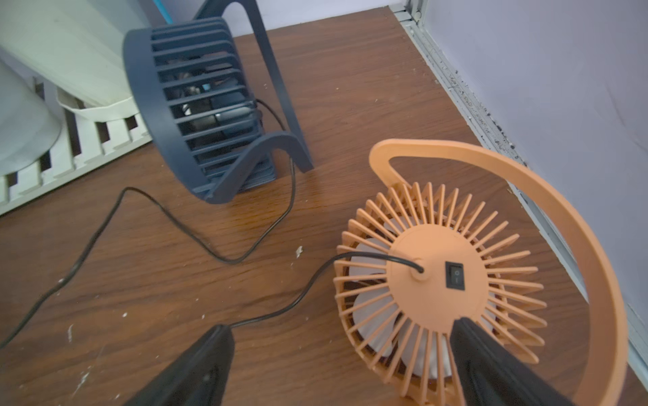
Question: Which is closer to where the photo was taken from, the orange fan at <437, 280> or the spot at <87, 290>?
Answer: the orange fan at <437, 280>

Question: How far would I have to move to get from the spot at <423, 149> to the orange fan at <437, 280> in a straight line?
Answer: 75 millimetres

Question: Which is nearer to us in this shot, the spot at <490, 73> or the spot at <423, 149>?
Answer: the spot at <423, 149>

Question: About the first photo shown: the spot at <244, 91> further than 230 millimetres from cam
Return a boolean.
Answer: false

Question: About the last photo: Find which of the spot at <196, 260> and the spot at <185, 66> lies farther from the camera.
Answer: the spot at <196, 260>

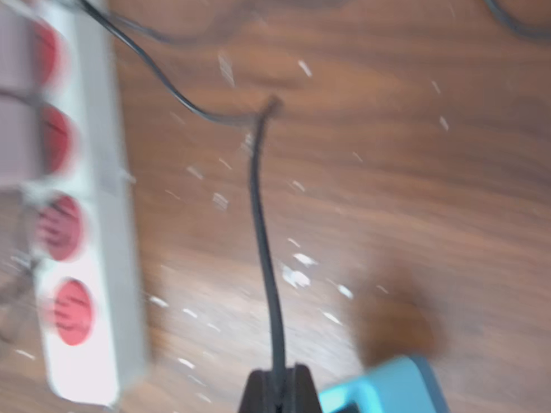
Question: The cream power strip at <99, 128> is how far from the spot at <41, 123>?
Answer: 29 millimetres

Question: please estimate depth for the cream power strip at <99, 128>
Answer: 215 millimetres

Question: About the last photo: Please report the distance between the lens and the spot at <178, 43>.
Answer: 209 millimetres

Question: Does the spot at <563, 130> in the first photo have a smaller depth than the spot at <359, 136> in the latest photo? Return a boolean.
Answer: false

